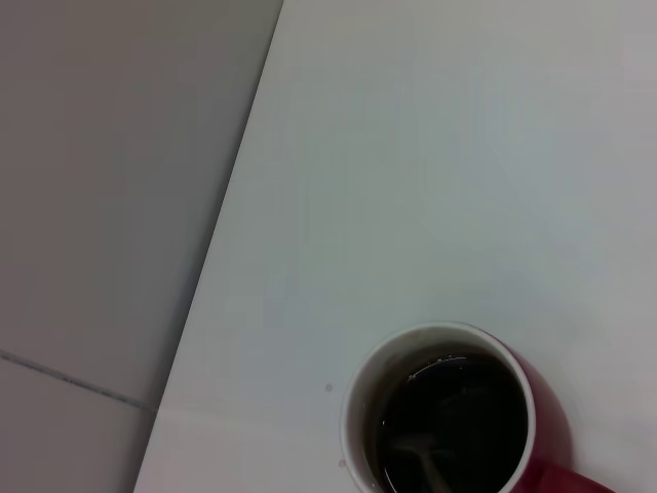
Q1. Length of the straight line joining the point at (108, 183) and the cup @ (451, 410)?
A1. Approx. 24 centimeters

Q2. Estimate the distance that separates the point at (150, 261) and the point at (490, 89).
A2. Approx. 25 centimeters

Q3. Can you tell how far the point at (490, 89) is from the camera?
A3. Approx. 41 centimeters

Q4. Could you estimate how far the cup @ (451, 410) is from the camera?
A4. Approx. 31 centimeters

